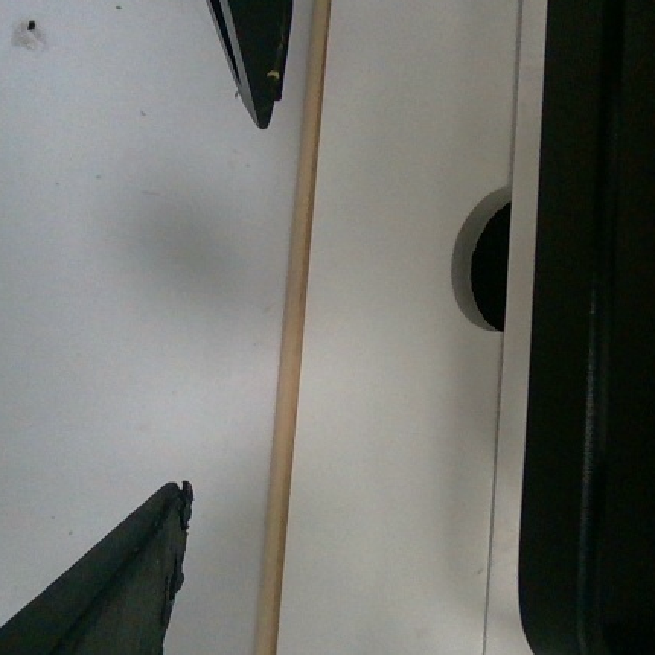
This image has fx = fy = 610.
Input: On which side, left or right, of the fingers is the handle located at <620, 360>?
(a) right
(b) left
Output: (a) right
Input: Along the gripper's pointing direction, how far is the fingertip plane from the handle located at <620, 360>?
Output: 0.5 in
